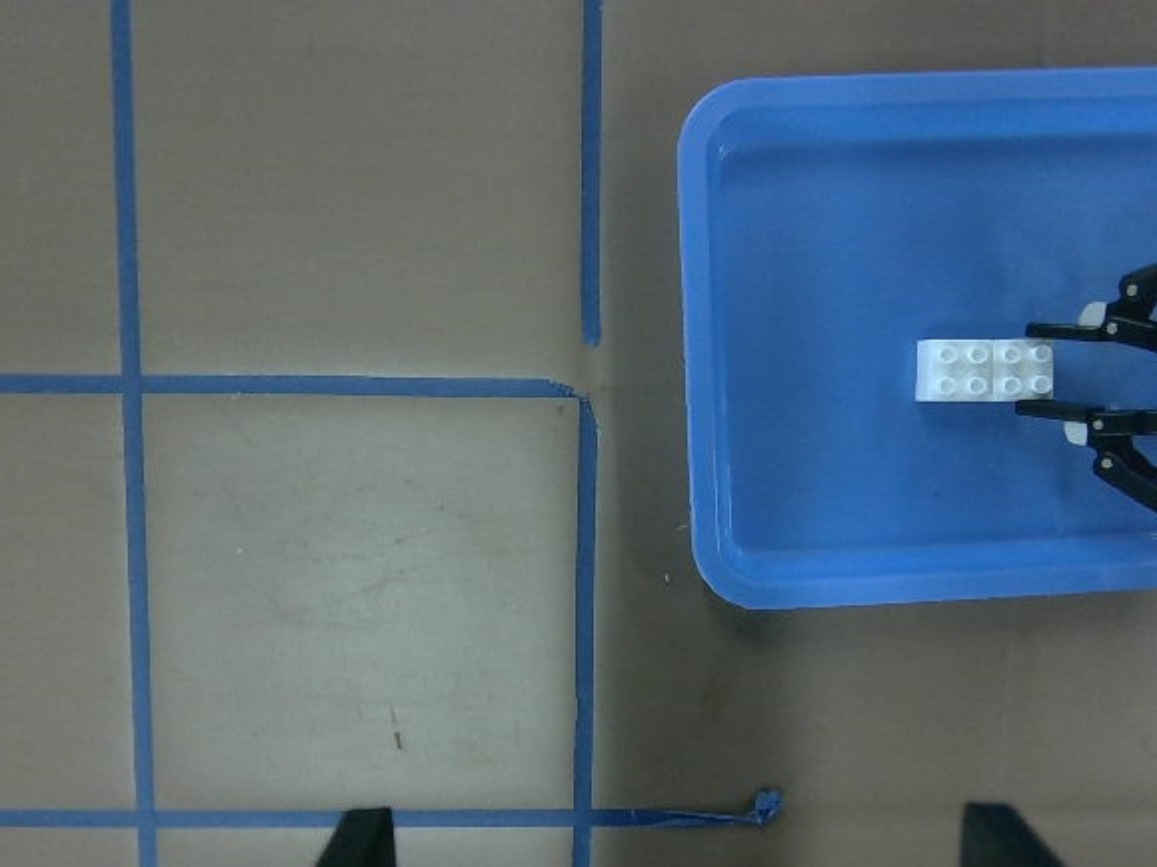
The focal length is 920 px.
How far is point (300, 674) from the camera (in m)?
0.510
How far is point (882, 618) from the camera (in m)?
0.517
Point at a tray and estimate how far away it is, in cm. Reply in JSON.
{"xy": [870, 214], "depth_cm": 49.4}
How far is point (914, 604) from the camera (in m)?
0.517
